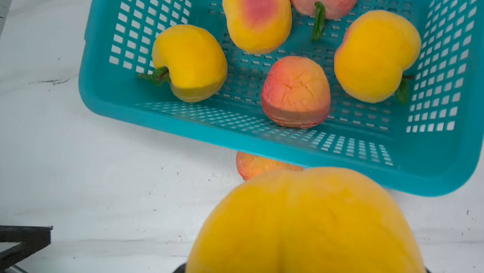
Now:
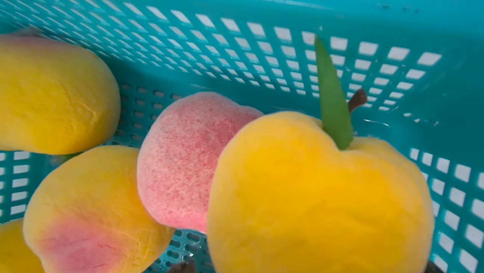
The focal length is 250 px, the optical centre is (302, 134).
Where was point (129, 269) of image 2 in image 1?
[276, 29]
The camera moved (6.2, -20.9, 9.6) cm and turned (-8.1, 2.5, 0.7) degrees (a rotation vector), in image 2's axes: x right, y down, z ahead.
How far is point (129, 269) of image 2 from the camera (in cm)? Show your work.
Same point in image 1: (276, 29)
Lens distortion: small, but non-square pixels can throw off triangulation
Depth by eye ≈ 14.5 cm
